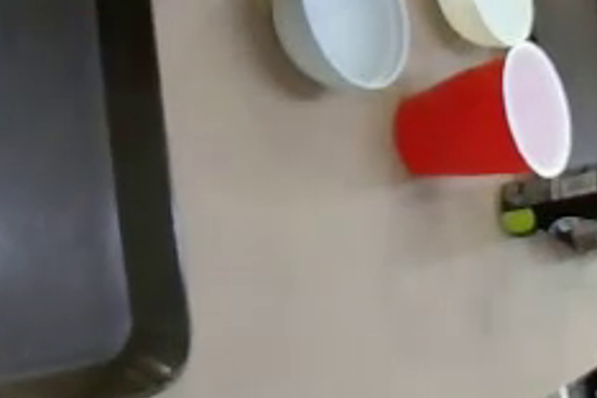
To reach the small white bowl located at (x=340, y=1), the red cup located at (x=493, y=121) would have to move horizontally in the image, toward the left.
Vertical direction of the red cup from the small white bowl located at (x=340, y=1) in the frame: down
